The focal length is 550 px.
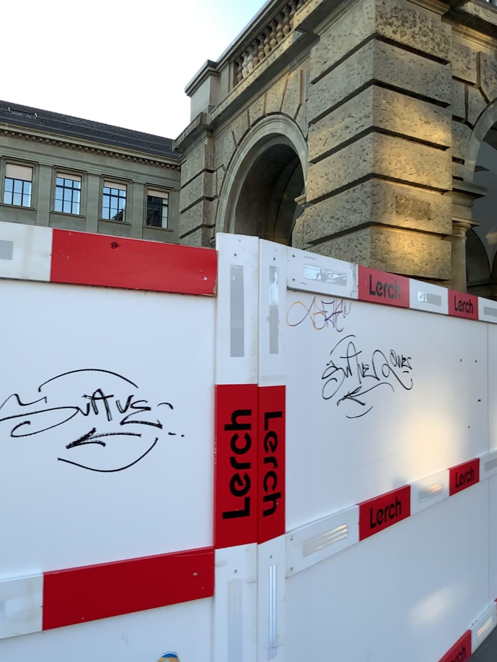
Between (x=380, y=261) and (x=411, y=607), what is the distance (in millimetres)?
1673

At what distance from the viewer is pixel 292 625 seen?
6.31 ft

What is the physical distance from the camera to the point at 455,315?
3.03 m

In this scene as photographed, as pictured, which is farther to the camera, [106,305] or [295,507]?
[295,507]

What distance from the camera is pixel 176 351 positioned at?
66.6 inches

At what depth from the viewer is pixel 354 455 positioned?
7.48 feet

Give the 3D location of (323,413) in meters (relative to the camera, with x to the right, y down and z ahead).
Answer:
(0.29, 0.35, 2.11)

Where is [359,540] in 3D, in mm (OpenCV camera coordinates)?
(461, 891, 2258)

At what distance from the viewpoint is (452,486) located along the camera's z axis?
302cm

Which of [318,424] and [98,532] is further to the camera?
[318,424]

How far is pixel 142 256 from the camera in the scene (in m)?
1.63

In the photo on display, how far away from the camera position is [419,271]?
2756 millimetres

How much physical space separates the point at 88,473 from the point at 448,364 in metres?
2.16

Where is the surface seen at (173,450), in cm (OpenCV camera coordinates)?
(-23, 39, 169)

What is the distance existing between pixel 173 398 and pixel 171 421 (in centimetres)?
7

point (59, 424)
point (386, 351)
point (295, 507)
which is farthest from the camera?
point (386, 351)

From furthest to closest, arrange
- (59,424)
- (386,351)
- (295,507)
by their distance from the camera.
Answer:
(386,351) > (295,507) > (59,424)

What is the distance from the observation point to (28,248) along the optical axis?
1.48 m

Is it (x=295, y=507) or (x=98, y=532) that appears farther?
(x=295, y=507)

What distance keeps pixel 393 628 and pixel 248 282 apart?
179 cm

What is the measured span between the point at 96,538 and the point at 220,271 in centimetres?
88

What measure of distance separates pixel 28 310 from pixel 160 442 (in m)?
0.54

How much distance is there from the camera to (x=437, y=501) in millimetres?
2916
